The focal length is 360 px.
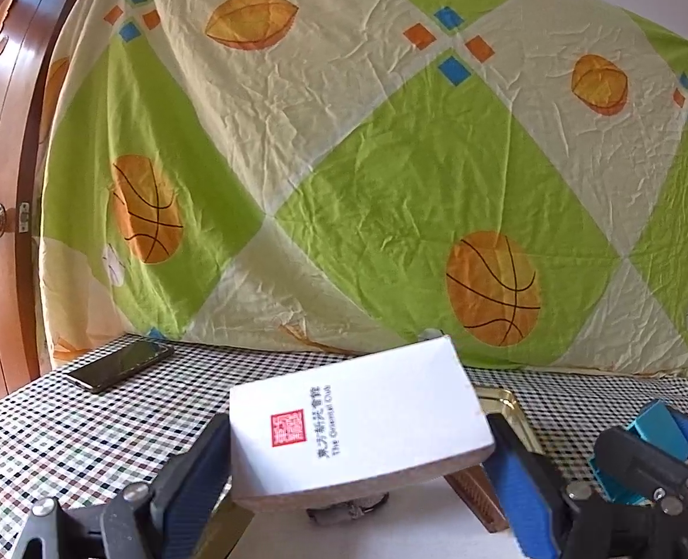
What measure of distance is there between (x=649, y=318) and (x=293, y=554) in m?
0.651

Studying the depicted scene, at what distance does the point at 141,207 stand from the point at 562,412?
644 millimetres

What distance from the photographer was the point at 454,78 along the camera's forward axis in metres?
0.431

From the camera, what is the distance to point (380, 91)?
0.435m

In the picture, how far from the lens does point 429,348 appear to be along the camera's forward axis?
4.19 inches

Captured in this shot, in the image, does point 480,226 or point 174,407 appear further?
point 480,226

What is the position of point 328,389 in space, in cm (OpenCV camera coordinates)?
(-0.5, 3.3, 10.3)

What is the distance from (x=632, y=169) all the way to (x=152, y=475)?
74.7 centimetres

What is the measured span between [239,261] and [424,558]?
1.399 feet

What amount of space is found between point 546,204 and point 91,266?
72.0cm

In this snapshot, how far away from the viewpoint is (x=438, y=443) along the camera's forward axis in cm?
8.5

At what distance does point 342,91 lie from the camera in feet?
1.431

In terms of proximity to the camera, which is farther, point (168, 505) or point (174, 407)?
point (174, 407)

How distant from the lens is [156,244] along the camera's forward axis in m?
0.469

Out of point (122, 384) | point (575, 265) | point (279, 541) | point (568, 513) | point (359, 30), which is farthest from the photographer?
point (575, 265)

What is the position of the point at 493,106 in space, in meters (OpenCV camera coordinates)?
(0.206, -0.251, 0.434)

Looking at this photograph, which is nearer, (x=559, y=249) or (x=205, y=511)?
(x=205, y=511)

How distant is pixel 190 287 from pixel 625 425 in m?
0.629

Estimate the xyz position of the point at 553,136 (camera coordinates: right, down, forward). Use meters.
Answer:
(0.304, -0.222, 0.436)

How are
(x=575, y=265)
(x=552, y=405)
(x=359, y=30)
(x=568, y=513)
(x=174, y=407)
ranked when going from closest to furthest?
(x=568, y=513) < (x=174, y=407) < (x=552, y=405) < (x=359, y=30) < (x=575, y=265)

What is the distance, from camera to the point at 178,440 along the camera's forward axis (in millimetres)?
271

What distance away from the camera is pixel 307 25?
423mm

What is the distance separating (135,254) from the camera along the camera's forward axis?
1.527ft
